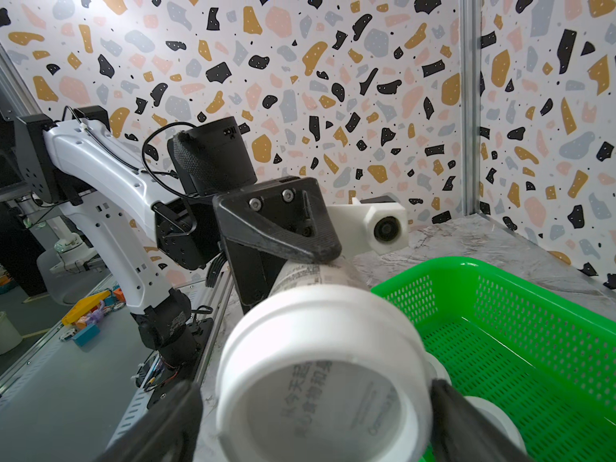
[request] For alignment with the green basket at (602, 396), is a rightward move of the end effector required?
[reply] Yes.
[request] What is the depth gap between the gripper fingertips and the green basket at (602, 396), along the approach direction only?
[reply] 5.3 in from the fingertips.
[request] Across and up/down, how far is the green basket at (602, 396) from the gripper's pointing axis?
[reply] You'd move 12.5 in to the right and 7.4 in down.
